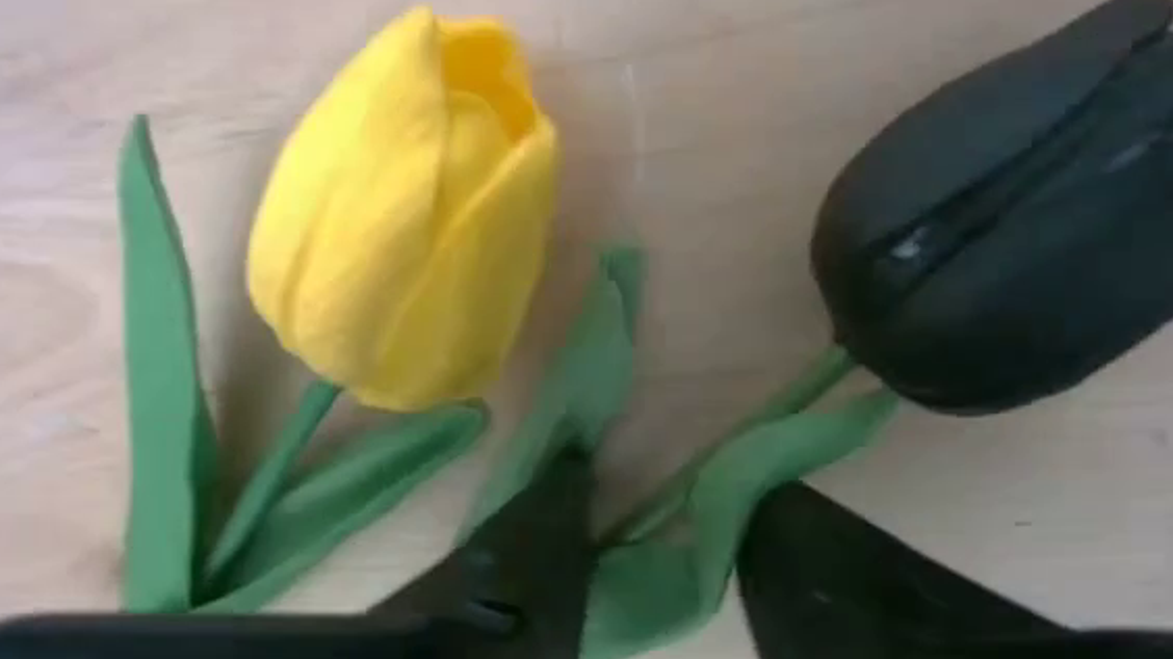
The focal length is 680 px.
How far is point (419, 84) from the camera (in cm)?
5.8
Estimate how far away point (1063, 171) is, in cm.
6.1
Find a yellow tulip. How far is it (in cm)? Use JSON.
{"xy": [410, 211], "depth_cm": 6.0}
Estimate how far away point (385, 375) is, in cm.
6.9
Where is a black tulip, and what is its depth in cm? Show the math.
Position in the image: (1015, 200)
Opposite edges: (959, 77), (1135, 342)
Apparent size = sqrt((1135 - 959)^2 + (342 - 77)^2) = 318 px
True size: about 3.1 cm
Distance = focal length * true size / apparent size = 680 * 3.1 / 318 = 6.6 cm
